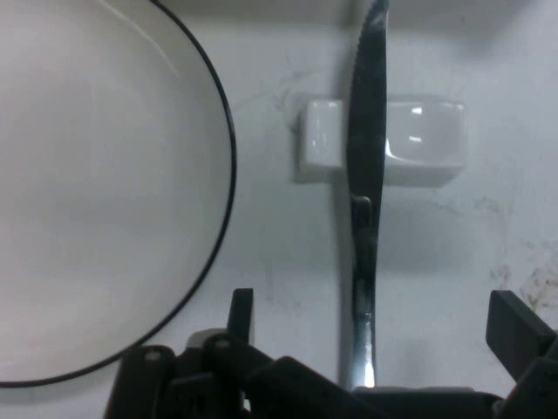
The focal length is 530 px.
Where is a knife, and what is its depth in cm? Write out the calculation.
Position in the image: (369, 96)
Opposite edges: (350, 193), (381, 195)
Size in the image = √((381 - 350)² + (195 - 193)²) = 31 px
Real size ≈ 1.3 cm
Distance from the camera = focal length · real size / size in the image = 530 · 1.3 / 31 = 22.2 cm
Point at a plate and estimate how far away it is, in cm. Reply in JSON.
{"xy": [119, 157], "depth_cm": 23.6}
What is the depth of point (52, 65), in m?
0.240
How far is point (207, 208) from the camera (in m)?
0.225
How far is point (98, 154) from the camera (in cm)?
23.6
